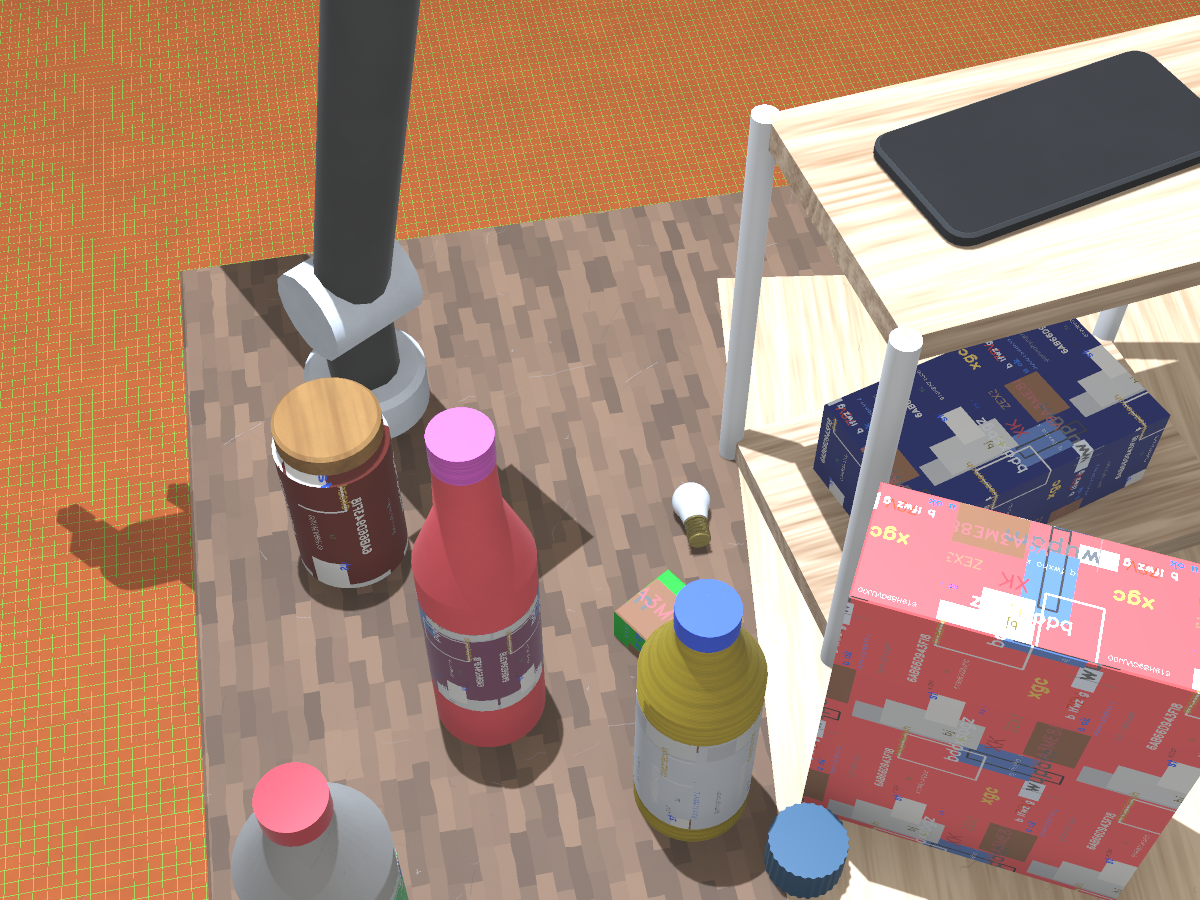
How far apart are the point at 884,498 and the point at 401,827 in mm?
312

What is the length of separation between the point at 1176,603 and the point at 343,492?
413mm

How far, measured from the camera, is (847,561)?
30.35 inches

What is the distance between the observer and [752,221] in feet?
2.570

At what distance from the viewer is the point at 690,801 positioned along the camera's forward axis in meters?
0.751

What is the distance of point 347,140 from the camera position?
734mm

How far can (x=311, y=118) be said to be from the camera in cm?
217.9

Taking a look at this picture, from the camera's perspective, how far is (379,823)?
0.650m

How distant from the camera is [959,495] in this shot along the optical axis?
826mm

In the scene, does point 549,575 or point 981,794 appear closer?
point 981,794

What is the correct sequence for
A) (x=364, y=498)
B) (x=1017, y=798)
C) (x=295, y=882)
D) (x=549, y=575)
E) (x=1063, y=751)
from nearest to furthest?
1. (x=295, y=882)
2. (x=1063, y=751)
3. (x=1017, y=798)
4. (x=364, y=498)
5. (x=549, y=575)

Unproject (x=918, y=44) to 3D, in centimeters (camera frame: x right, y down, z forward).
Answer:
(47.3, -60.3, 227.9)

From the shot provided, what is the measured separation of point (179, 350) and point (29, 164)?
435mm

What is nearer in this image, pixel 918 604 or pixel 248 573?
pixel 918 604

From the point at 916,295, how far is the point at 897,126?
0.365 ft

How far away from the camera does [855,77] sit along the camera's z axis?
223.2cm

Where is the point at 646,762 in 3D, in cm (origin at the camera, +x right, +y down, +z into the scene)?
(2.3, 15.2, 74.6)
